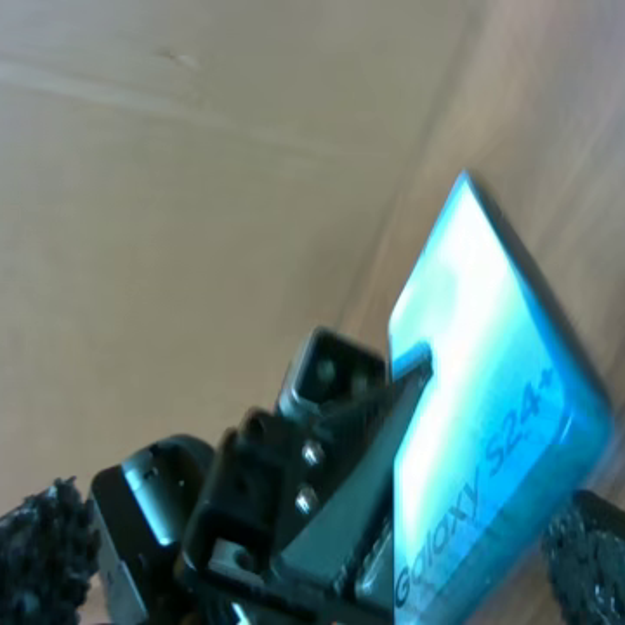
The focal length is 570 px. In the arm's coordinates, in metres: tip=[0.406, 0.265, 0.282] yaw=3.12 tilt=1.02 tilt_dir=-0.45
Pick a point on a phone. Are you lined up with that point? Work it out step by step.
Phone: pixel (507, 434)
Going straight down, the gripper lands at: (471, 477)
Gap right in the image: about 0.008 m
Gap up in the image: about 0.011 m
Image right, in the arm's axes = (cos(yaw), sin(yaw)) = (cos(3.12), sin(3.12)) = (-1.000, 0.022)
Image up, in the arm's axes = (-sin(yaw), cos(yaw)) = (-0.022, -1.000)
Move = gap right * image right + gap up * image up = 0.008 * (-1.000, 0.022) + 0.011 * (-0.022, -1.000) = (-0.008, -0.011) m
Goal = tip + move = (0.406, 0.265) + (-0.008, -0.011) = (0.398, 0.254) m
Length of the move = sqrt((-0.008)^2 + (-0.011)^2) = 0.014 m
Lined up (within 0.02 m)? 0.014 < 0.02, so yes
